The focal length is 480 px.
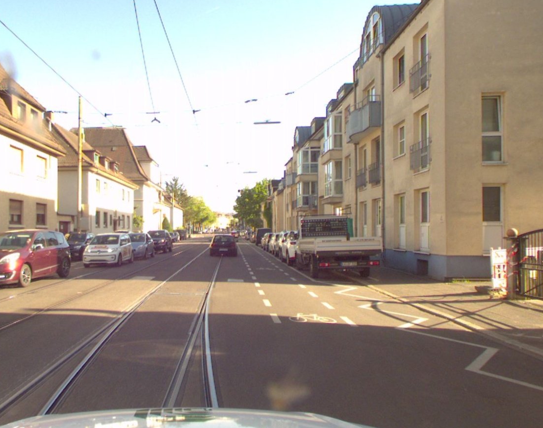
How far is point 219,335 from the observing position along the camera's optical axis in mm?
6969

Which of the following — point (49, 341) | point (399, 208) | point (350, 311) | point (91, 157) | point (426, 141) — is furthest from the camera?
point (91, 157)

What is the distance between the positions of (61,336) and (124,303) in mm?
3232

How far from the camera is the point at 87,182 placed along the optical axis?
37797mm

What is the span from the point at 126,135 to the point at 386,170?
55339mm

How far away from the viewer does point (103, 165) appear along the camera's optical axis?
4626cm

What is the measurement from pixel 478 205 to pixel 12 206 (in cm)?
2164

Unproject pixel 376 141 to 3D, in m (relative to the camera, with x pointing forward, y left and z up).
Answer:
(23.68, -4.50, 3.30)

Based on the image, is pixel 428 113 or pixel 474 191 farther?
pixel 428 113

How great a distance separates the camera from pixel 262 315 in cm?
890

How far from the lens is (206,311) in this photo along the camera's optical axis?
368 inches

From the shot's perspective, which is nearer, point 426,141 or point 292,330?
point 292,330

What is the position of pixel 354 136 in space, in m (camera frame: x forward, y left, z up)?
(24.35, -3.64, 3.63)

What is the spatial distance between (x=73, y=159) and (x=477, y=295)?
112 feet

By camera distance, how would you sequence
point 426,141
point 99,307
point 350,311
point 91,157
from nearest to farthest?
point 99,307
point 350,311
point 426,141
point 91,157

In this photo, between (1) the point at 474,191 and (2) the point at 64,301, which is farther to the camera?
(1) the point at 474,191

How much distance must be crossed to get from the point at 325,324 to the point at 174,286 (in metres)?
5.94

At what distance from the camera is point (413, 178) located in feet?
61.4

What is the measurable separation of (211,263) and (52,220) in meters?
13.8

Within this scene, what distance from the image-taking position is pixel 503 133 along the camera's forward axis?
646 inches

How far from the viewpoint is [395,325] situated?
870cm

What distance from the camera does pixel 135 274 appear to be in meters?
15.8

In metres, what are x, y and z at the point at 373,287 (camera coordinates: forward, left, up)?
(15.08, -2.79, -2.17)
